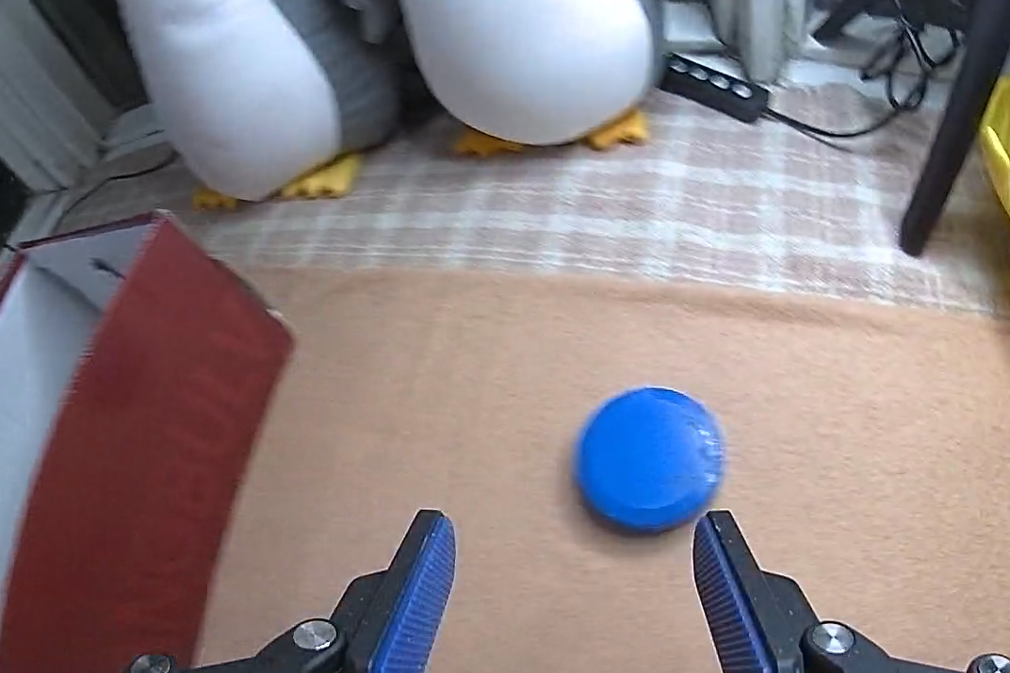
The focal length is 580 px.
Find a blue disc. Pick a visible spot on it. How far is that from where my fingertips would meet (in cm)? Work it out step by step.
Where the fingertips would meet: at (576, 533), depth ≈ 12.9 cm
Blue disc: at (650, 461), depth ≈ 19.0 cm
Ahead = object depth - fingertip depth = 19.0 - 12.9 = 6.1 cm
Right of the fingertips ≈ 2.5 cm
Down from the fingertips ≈ -0.7 cm
Total distance = √(ahead² + right² + down²) = √(6.1² + 2.5² + (-0.7)²) = 6.6 cm
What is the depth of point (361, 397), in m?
0.243
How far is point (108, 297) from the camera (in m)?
0.267
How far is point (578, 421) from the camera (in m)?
0.217
